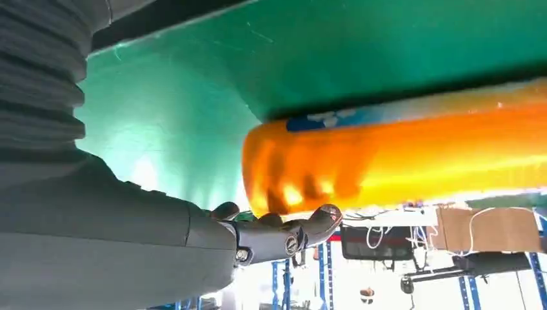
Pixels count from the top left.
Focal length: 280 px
> If I drew a straight line from the spot at pixel (489, 212) to the spot at pixel (464, 256), how long would it be, in cm? A rough figure will do. Just the number.
15
> What depth does the camera see the spot at pixel (478, 262) at, in cm? A rough figure will do. Just the number.
75
> From this vantage point, how far off is the spot at pixel (489, 212), in cm? A rough figure will do. Just the number.
74
> Checking: how far is the spot at pixel (464, 256) from my camera right now, in cm? A rough figure will do. Just the number.
79
